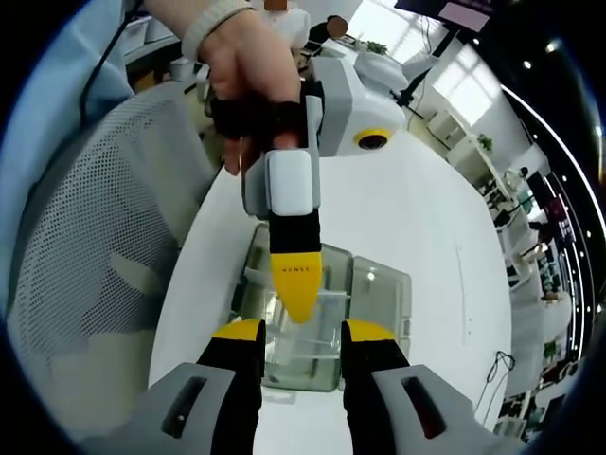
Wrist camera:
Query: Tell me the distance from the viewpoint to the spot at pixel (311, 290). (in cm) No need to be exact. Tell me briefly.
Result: Close to 11 centimeters.
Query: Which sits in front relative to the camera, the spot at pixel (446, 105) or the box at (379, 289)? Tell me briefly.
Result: Going with the box at (379, 289).
